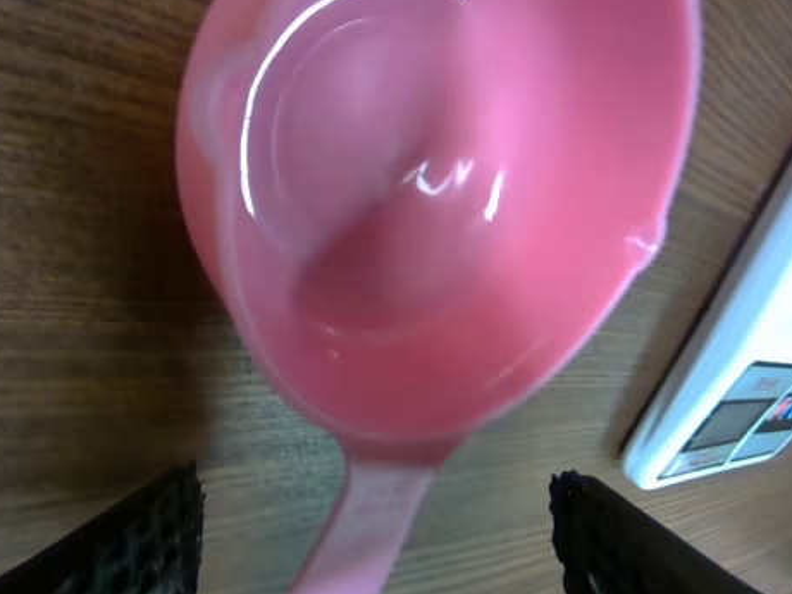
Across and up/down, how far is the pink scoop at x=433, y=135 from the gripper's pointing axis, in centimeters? 0.8 centimeters right; 5.6 centimeters up
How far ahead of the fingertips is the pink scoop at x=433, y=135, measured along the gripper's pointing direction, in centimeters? 2.4 centimeters
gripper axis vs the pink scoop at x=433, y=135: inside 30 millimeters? no
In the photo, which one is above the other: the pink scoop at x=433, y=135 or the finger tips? the pink scoop at x=433, y=135
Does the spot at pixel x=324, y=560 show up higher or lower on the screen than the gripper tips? lower
